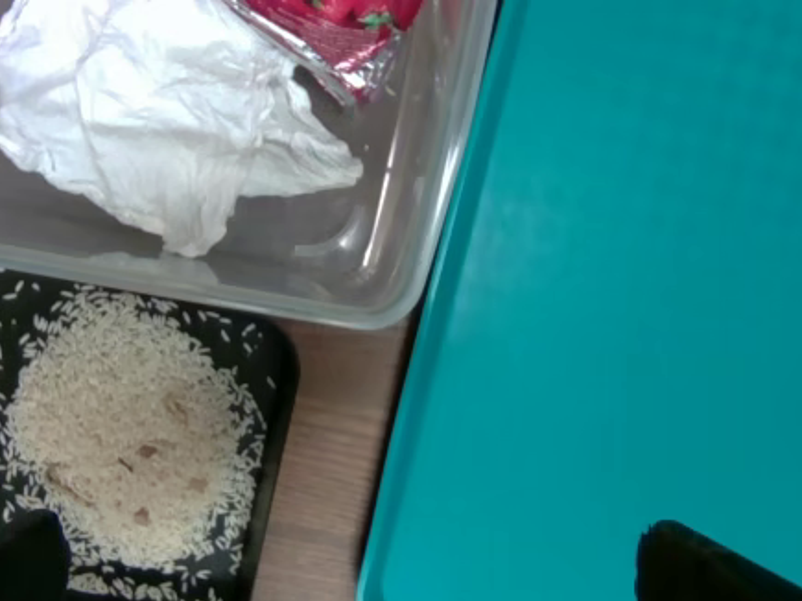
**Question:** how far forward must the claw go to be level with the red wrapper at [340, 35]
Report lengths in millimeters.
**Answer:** about 215 mm

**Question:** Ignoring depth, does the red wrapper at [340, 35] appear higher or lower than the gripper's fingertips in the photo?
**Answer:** higher

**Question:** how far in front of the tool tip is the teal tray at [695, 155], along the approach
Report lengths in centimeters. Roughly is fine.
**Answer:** about 25 cm

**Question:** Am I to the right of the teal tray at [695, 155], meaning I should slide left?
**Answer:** nope

